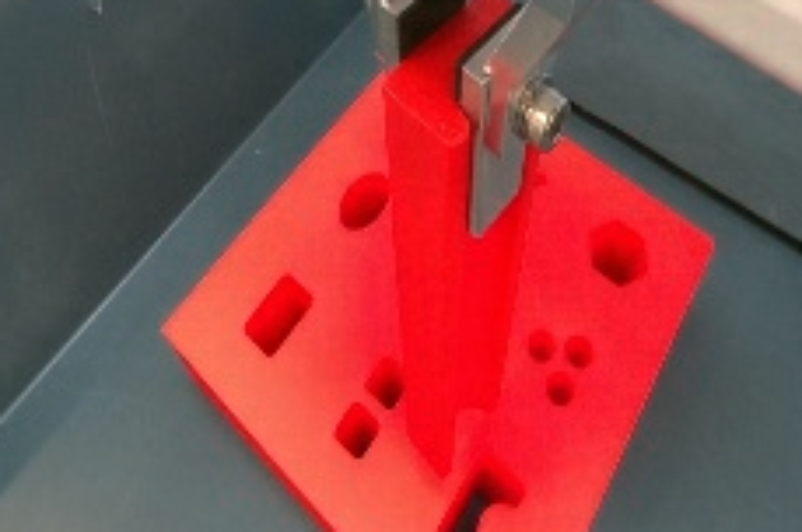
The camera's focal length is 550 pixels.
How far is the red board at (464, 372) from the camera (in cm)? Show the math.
True size ≈ 23.8 cm
Edges: (311, 506), (660, 203)
Apparent size = √((660 − 311)² + (506 − 203)²) = 462 px
Distance from the camera = focal length × true size / apparent size = 550 × 23.8 / 462 = 28.3 cm
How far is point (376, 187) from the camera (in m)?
0.35
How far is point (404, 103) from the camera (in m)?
0.13
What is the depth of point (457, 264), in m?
0.16
